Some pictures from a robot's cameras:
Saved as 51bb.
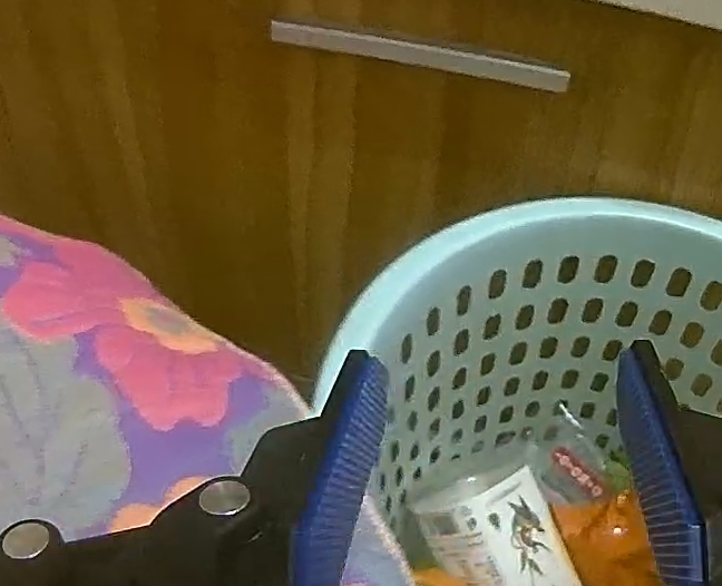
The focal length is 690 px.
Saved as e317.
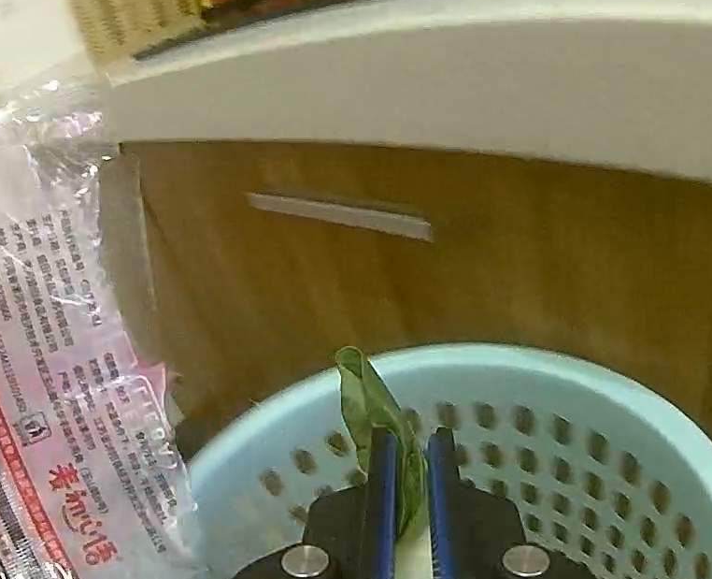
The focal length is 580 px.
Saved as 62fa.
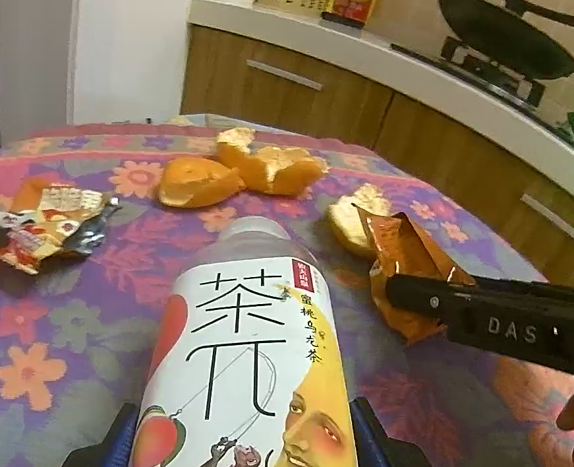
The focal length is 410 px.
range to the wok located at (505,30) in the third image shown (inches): 22.7
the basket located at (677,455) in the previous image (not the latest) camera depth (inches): 7.6
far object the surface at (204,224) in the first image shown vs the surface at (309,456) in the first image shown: surface at (204,224) in the first image shown
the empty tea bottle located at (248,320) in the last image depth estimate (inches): 4.4
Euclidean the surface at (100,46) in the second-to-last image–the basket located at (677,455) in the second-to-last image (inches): 34.0
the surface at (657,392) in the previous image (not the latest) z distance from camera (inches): 9.0
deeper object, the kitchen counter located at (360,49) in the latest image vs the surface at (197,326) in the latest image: kitchen counter located at (360,49) in the latest image
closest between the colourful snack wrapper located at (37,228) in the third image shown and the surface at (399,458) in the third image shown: surface at (399,458) in the third image shown
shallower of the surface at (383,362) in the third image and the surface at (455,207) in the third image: surface at (383,362) in the third image
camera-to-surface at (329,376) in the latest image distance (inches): 4.0
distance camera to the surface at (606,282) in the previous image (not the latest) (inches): 8.5
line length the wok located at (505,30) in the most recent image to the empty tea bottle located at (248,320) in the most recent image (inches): 28.7
